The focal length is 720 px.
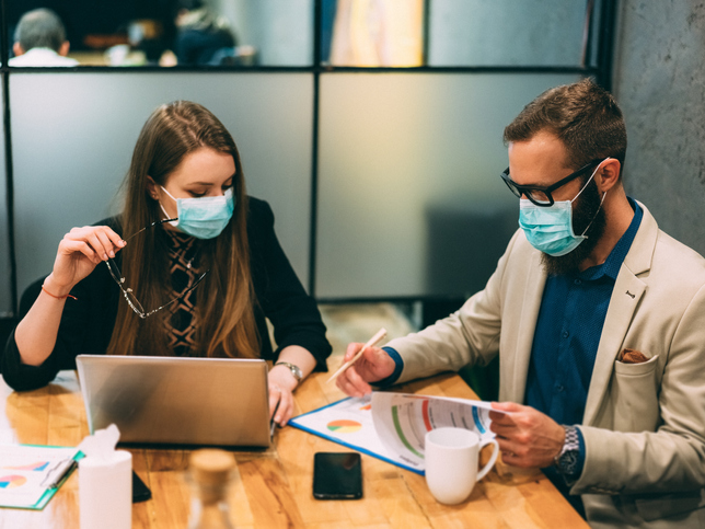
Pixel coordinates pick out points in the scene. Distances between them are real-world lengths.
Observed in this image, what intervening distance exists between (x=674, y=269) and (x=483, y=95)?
127 cm

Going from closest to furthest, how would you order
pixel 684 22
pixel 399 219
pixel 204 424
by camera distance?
pixel 204 424, pixel 684 22, pixel 399 219

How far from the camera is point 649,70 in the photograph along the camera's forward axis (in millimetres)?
2350

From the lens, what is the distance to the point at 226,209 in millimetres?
1722

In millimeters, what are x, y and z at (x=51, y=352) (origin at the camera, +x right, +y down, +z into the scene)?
(-661, 193, 1582)

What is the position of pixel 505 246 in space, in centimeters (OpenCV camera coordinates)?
(56, -6, 265)

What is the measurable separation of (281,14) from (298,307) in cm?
124

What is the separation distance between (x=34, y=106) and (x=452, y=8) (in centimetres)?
153

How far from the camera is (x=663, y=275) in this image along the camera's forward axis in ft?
4.74

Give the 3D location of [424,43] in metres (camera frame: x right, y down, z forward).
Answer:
(0.29, -0.90, 2.95)

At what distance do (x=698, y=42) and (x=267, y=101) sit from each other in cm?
132

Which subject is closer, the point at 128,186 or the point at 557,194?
the point at 557,194

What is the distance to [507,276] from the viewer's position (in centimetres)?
177

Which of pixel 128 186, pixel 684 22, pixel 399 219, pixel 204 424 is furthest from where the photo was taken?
pixel 399 219

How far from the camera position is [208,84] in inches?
92.3

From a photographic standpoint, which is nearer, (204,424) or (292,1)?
(204,424)

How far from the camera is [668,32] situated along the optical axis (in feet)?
7.34

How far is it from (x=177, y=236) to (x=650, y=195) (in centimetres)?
152

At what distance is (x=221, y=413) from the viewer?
1305mm

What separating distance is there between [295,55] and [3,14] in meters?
0.91

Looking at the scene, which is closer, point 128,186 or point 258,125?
point 128,186

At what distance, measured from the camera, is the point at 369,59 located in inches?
123

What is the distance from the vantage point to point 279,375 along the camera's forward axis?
1.62 m
